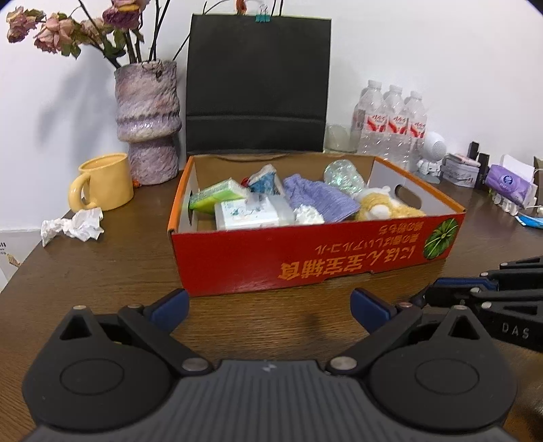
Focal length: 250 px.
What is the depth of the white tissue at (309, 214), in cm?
28.8
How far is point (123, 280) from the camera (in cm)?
23.1
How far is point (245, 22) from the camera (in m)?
0.335
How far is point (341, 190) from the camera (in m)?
0.376
